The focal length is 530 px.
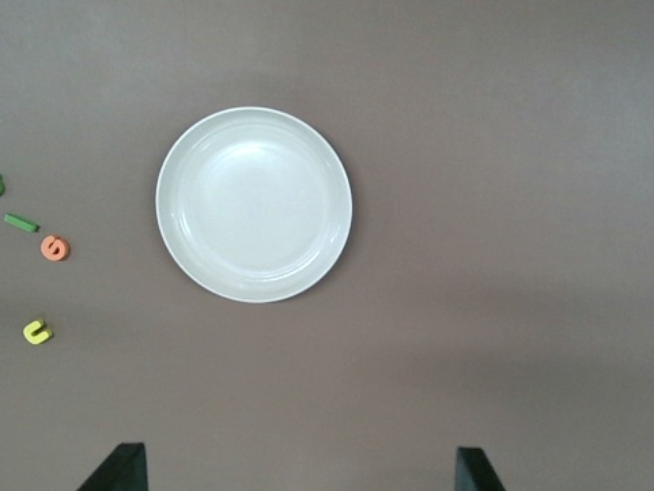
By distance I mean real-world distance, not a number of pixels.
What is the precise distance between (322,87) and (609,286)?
37.9 cm

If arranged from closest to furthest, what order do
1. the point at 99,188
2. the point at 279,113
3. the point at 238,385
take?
1. the point at 279,113
2. the point at 99,188
3. the point at 238,385

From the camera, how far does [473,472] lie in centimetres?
12.7

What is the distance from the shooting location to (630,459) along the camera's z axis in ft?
1.992

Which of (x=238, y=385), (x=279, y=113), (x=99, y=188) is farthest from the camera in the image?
(x=238, y=385)

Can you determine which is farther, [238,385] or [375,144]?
[238,385]

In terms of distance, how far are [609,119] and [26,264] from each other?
64.1 cm

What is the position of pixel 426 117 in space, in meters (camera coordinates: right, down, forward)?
(0.102, -0.131, 0.544)

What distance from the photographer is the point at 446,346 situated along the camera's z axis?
0.586 m

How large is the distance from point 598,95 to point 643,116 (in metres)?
0.053

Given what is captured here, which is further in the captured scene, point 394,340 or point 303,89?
point 394,340

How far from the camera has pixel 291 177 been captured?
0.550 m

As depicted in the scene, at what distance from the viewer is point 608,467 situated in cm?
60.9

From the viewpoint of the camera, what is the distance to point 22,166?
1.837 ft

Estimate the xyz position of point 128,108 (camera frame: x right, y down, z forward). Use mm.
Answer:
(-203, -140, 547)

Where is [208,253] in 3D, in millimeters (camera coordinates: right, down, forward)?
(-126, 9, 564)

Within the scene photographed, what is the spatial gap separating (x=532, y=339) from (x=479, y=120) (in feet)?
0.819

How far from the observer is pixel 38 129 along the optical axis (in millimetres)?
553

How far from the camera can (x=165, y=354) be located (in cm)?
59.5

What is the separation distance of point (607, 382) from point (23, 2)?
0.742 meters

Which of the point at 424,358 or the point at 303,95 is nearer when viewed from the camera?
the point at 303,95

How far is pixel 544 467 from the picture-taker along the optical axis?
2.003 feet

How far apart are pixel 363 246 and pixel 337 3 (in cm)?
24.5
